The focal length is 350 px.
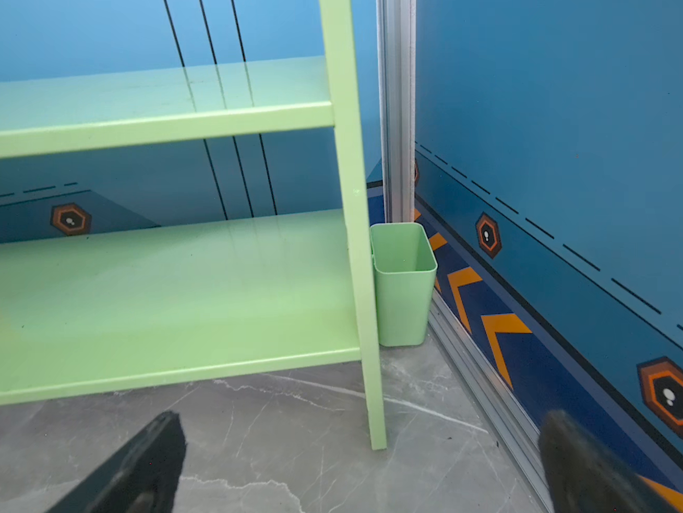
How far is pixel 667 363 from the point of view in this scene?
0.210 meters

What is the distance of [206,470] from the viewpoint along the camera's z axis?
32.3cm

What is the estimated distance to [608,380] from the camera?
257mm

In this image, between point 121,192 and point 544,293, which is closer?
point 544,293

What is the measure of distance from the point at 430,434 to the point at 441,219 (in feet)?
0.839

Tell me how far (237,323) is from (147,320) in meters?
0.073

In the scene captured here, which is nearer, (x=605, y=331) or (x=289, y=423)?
(x=605, y=331)

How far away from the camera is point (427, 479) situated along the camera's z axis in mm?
294

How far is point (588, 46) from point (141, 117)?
265mm

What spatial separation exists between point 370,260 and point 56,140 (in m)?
0.156

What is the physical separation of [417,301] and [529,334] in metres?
0.114

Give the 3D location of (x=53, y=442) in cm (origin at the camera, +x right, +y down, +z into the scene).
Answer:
(-26.9, 16.2, 36.5)

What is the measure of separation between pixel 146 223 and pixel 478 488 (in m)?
0.500

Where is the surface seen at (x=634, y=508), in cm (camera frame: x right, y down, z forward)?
(5.4, 4.3, 6.4)

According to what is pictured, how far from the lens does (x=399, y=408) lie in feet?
1.131

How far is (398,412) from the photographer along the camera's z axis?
341mm

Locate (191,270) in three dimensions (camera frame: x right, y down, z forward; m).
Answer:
(-0.135, 0.010, 0.333)

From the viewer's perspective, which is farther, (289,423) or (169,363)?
(289,423)

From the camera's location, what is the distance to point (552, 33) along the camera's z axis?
9.16 inches

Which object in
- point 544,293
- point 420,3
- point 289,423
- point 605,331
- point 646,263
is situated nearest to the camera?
point 646,263

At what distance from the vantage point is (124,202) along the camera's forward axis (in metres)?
0.498

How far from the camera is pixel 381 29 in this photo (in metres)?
0.442

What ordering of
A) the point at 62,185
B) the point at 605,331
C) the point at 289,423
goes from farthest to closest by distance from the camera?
the point at 62,185, the point at 289,423, the point at 605,331
